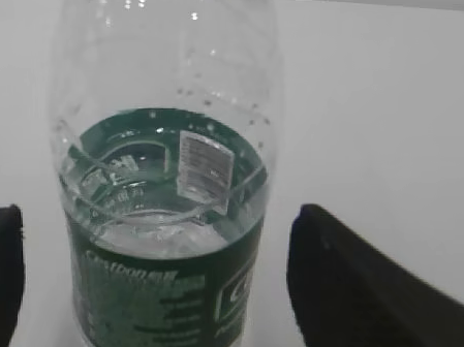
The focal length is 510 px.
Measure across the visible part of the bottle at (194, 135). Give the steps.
True span: about 12.1 cm
Edges: (51, 135), (276, 135)
Span in pixels = 276 - 51 = 225 px
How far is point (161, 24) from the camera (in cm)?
37.3
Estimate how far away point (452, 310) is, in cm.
7.5
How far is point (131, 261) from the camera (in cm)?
12.0
